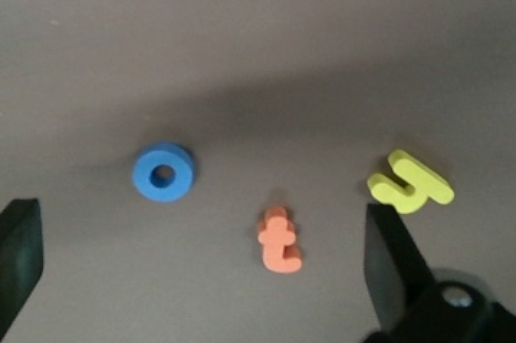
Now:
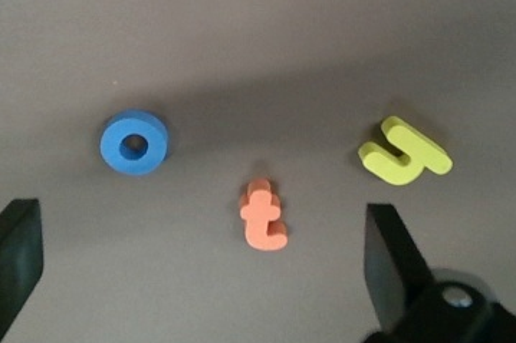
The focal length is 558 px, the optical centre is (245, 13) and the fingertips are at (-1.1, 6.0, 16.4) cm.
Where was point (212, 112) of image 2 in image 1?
[233, 144]
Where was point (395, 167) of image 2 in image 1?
[401, 197]
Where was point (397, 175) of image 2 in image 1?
[402, 204]
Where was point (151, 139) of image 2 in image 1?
[179, 170]
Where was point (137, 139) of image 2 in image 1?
[166, 169]
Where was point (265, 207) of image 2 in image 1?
[281, 232]
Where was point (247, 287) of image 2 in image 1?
[264, 308]
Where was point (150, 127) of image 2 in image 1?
[178, 158]
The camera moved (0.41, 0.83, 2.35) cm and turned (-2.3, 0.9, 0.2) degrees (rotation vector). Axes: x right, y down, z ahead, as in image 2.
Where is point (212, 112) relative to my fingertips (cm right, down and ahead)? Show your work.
Match in image 1: (233, 144)
Lens distortion: small
Without the rotation = (233, 144) rotated by (2.3, -0.9, -0.2) degrees = (225, 121)
Shift in x = 225 - 212 = 13 px
Pixels from centre = 225 - 245 = -20 px
Depth = (focal length * move right - pixels from centre * move ahead) / shift = (558 * 0.41 - (-20) * 2.35) / 13 = (228.78 - (-47)) / 13 = 275.78 / 13 = 21.2 cm
Right of the camera = (x - centre x) * depth / focal length = (212 - 245) * 21.2 / 558 = -1.3 cm
Down from the camera = (y - centre y) * depth / focal length = (112 - 13) * 21.2 / 558 = 3.8 cm
Offset = (right, down, depth) - fingertips = (-1.3, 3.8, 21.2) - (-1.1, 6.0, 16.4) = (-0.2, -2.2, 4.8) cm
If I closed now, would that point be between the fingertips? no
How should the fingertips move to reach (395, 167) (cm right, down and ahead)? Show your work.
Match in image 1: (401, 197)
Lens distortion: small
Without the rotation = (401, 197) rotated by (2.3, -0.9, -0.2) degrees = (390, 171)
Shift in x = 390 - 395 = -5 px, too small to triangulate
Depth by eye ~ 22.3 cm
Right of the camera = (x - centre x) * depth / focal length = (395 - 245) * 22.3 / 558 = 6.0 cm
Down from the camera = (y - centre y) * depth / focal length = (167 - 13) * 22.3 / 558 = 6.2 cm
Offset = (right, down, depth) - fingertips = (6.0, 6.2, 22.3) - (-1.1, 6.0, 16.4) = (7.1, 0.2, 5.9) cm
If I closed now, would that point be between the fingertips? no
